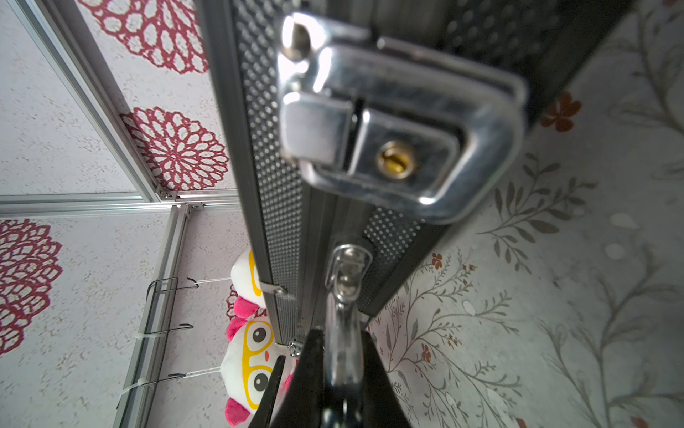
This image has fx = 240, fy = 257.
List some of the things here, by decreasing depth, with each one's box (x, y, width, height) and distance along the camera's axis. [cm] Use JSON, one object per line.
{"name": "white plush toy", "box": [231, 249, 35, 70], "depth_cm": 41.8}
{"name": "aluminum frame", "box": [8, 0, 154, 203], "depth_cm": 40.8}
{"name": "aluminum frame", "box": [113, 204, 79, 224], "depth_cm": 35.2}

